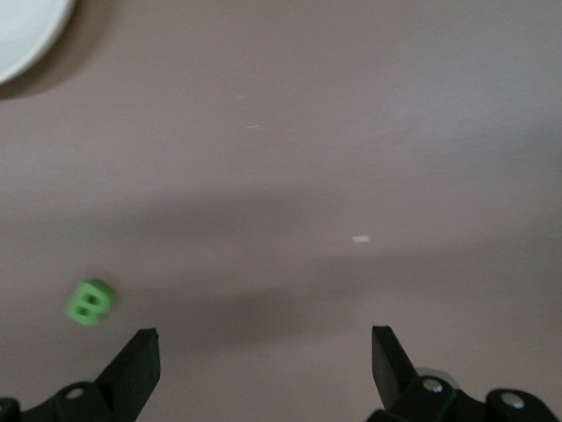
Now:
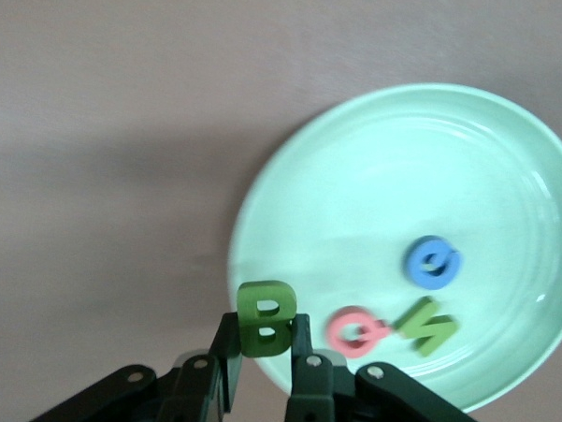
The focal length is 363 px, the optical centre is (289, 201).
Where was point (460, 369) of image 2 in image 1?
out of view
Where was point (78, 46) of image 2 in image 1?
[469, 51]
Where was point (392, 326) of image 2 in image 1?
out of view
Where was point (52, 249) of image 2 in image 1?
[427, 220]
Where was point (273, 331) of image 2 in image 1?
moved
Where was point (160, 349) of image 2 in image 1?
[511, 314]
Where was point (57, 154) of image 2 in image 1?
[441, 139]
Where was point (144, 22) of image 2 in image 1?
[525, 29]
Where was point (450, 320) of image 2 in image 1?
out of view
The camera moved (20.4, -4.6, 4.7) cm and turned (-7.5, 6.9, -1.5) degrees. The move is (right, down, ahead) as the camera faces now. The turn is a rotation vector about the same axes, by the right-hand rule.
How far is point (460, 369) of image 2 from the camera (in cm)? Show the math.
Same point in image 1: out of view, so can't triangulate
Depth by eye ≈ 22.9 cm
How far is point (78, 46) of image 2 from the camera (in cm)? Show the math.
Same point in image 1: (469, 51)
Lens distortion: small
With the camera's turn undone = (469, 51) rotated by (7.5, -6.9, 1.5) degrees = (431, 6)
Shift in x = 431 - 78 = 353 px
Pixels from centre = 431 - 289 = 142 px
Depth = (focal length · move right - pixels from centre · move ahead) / shift = (363 · 20.4 - 142 · 4.7) / 353 = (7405.2 - 667.4) / 353 = 6737.8 / 353 = 19.1 cm
